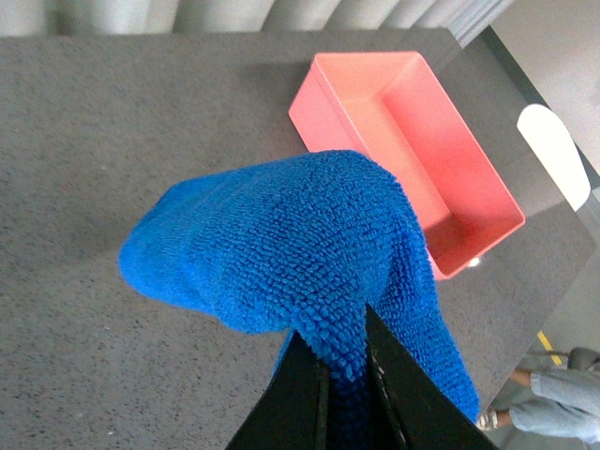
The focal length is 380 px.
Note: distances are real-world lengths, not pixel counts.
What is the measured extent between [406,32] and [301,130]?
1.695 feet

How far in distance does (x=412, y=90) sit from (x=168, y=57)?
0.386m

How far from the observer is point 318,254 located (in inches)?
3.45

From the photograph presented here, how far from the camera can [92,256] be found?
1.162ft

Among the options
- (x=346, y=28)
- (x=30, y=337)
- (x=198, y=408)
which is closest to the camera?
(x=30, y=337)

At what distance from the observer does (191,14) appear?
1.700ft

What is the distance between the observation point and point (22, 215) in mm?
340

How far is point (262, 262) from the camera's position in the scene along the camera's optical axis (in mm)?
89

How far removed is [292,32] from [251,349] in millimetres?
542

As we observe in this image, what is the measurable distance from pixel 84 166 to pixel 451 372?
0.398m

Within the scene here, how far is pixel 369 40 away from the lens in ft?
2.518

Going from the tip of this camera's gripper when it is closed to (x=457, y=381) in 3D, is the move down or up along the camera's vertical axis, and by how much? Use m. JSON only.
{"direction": "down", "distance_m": 0.025}

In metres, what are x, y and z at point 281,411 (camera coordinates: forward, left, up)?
(0.061, 0.003, -0.030)

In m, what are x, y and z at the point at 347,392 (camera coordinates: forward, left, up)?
(0.070, -0.009, -0.030)

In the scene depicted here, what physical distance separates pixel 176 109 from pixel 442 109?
0.407 metres

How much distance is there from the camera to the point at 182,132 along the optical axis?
461 millimetres

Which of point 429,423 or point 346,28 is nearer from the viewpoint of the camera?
point 429,423

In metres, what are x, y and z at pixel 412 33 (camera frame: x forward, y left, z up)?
(0.880, -0.266, 0.468)

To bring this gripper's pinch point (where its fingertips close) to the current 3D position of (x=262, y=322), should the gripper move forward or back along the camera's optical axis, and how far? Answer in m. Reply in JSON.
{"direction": "back", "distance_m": 0.019}

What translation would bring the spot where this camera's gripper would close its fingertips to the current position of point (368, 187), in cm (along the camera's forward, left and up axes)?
(1.0, -1.2, 3.4)

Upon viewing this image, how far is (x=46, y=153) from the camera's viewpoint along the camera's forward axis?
374mm

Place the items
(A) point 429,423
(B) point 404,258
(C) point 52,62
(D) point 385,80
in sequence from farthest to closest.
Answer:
(D) point 385,80 → (C) point 52,62 → (B) point 404,258 → (A) point 429,423

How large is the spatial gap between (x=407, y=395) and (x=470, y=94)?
38.43 inches

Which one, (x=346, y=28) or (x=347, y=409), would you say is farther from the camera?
(x=346, y=28)

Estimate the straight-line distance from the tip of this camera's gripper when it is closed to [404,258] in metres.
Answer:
0.030

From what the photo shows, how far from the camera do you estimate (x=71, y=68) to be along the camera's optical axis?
427mm
